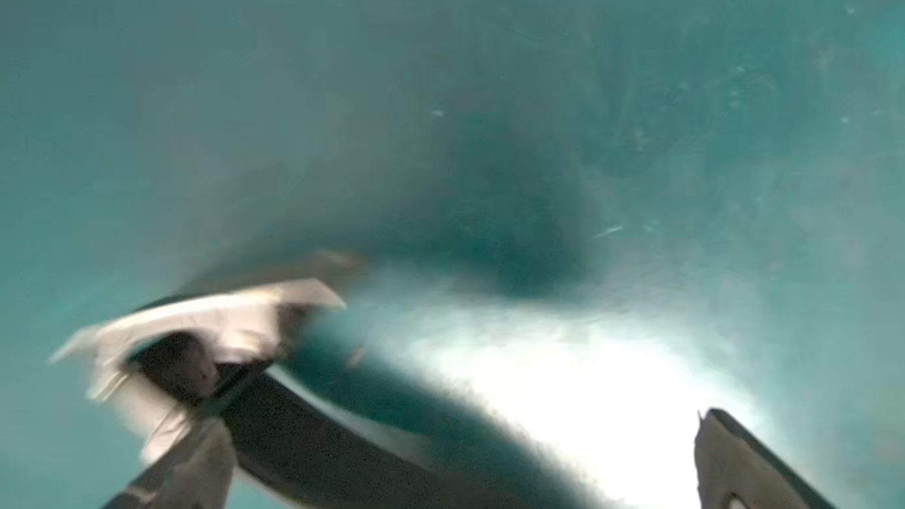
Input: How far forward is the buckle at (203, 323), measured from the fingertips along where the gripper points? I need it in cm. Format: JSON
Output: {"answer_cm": 4.8}
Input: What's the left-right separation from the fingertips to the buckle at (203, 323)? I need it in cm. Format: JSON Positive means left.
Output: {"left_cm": 7.8}
